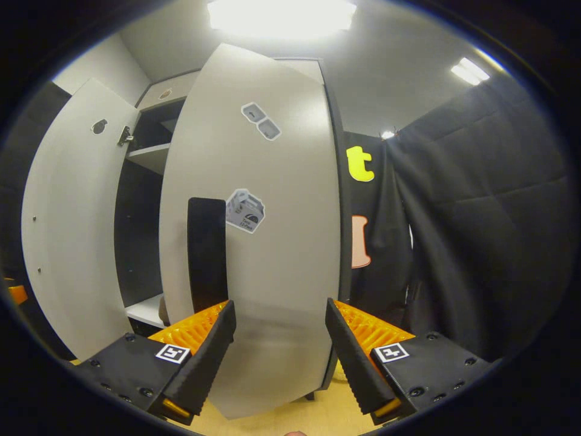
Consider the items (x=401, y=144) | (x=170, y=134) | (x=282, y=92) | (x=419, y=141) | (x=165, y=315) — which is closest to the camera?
(x=165, y=315)

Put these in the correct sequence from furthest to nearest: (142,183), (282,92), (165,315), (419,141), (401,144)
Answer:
1. (401,144)
2. (419,141)
3. (142,183)
4. (282,92)
5. (165,315)

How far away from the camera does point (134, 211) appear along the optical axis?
0.39 m

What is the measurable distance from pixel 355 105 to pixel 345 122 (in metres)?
0.19

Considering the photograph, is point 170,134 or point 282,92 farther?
point 170,134

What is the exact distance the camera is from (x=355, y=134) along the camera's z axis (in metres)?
1.25

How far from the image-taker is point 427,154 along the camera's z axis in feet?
2.67

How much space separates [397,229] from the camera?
3.495ft

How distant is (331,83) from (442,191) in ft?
2.56

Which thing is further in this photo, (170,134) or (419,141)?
(419,141)

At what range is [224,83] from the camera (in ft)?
1.10

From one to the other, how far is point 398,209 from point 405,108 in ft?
2.65

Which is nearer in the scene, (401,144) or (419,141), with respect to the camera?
(419,141)

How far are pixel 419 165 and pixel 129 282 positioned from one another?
4.551 ft

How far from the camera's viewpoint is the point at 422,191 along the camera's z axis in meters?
0.89

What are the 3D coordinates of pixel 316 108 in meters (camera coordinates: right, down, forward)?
(0.056, -0.258, 0.338)

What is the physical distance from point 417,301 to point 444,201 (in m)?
0.65

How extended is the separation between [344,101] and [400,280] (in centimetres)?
146.7

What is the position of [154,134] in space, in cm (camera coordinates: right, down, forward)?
(-40.2, -29.1, 42.0)

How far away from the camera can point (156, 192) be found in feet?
1.63

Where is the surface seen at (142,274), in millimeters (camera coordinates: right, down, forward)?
(-412, 178, 400)

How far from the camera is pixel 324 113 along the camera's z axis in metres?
0.34

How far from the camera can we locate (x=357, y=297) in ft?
3.44
